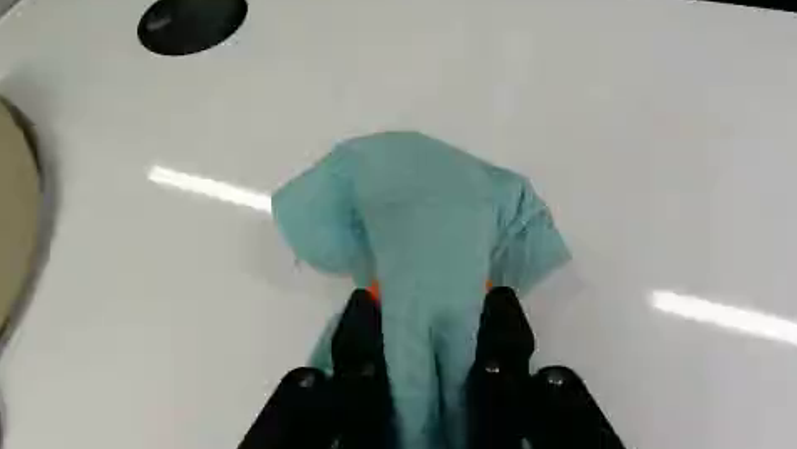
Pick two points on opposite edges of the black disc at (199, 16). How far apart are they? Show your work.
Physical size ≈ 8.9 cm
Edge pixels: (137, 37), (247, 1)
Apparent size = √((247 − 137)² + (37 − 1)²) = 116 px
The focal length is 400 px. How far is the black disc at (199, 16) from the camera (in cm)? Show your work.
Depth = focal length × physical size / apparent size = 400 × 8.9 / 116 = 30.7 cm
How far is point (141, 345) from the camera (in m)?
0.198
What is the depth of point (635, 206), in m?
0.224
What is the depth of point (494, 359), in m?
0.129
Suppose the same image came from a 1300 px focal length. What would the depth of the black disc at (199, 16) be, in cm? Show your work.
Depth = focal length × physical size / apparent size = 1300 × 8.9 / 116 = 99.7 cm
